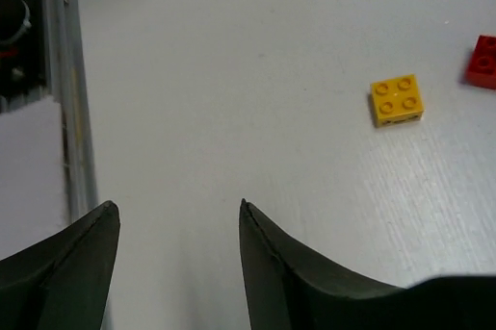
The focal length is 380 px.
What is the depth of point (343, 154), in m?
0.31
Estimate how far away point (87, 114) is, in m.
0.43
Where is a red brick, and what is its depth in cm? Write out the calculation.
Location: (485, 61)
Edge pixels: (483, 35), (483, 88)
Span in pixels = 88 - 35 = 53 px
True span ~ 3.8 cm
Depth = focal length * true span / span in pixels = 380 * 3.8 / 53 = 27.2 cm
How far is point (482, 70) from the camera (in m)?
0.27
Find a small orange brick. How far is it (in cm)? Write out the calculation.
Location: (397, 99)
Edge pixels: (391, 78), (400, 121)
Span in pixels = sqrt((400 - 391)**2 + (121 - 78)**2) = 44 px
True span ~ 3.4 cm
Depth = focal length * true span / span in pixels = 380 * 3.4 / 44 = 29.4 cm
